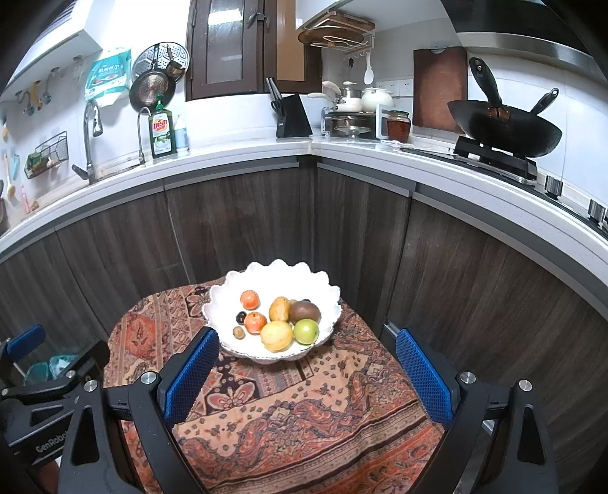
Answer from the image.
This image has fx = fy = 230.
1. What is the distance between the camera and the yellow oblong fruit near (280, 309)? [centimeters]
47.3 cm
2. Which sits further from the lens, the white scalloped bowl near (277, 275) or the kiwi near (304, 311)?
the white scalloped bowl
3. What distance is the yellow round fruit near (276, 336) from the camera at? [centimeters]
40.5 cm
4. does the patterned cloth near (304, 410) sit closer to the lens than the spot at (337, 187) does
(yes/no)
yes
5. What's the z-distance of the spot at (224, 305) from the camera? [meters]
0.496 m
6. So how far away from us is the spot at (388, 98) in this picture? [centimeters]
82.9 cm
